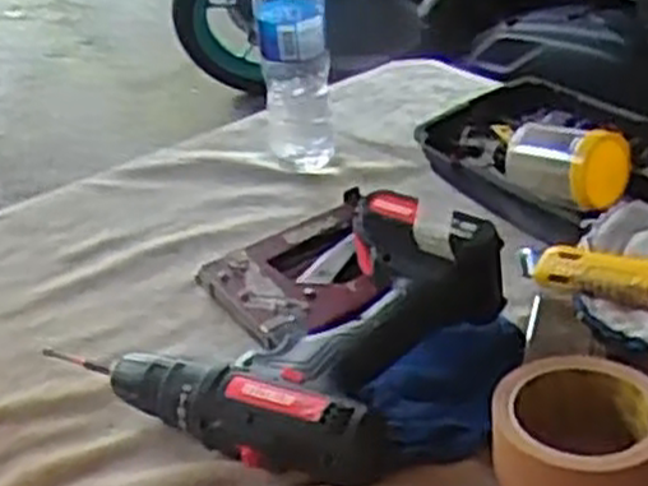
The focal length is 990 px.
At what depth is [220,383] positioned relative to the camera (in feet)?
2.025

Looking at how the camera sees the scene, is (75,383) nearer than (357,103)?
Yes

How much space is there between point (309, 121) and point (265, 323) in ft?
0.951

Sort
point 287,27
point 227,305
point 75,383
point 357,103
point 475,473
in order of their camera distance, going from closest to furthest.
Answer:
point 475,473, point 75,383, point 227,305, point 287,27, point 357,103

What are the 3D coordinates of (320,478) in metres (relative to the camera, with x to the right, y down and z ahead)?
(-0.002, 0.140, 0.589)

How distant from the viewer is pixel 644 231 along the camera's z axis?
711 millimetres

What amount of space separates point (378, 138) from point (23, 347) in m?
0.446

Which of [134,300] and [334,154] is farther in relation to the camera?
[334,154]

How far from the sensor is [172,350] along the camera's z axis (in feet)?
2.364

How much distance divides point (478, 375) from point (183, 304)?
24.8 centimetres

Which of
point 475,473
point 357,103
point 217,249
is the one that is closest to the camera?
point 475,473

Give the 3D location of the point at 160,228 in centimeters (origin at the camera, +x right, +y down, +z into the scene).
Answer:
(-14.4, -1.2, 86.7)

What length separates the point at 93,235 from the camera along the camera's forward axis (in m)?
0.860

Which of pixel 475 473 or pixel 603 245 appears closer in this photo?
pixel 475 473

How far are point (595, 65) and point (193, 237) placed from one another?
1.157m

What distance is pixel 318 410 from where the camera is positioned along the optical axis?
58.2 centimetres

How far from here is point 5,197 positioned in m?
2.816

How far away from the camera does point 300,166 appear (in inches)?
37.99

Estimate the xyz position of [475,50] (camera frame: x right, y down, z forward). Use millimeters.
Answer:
(317, -404, 2064)

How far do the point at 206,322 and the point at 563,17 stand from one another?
120.0 centimetres

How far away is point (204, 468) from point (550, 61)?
132.3 centimetres

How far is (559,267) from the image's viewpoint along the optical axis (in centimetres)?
71.9

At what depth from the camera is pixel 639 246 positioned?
696 mm
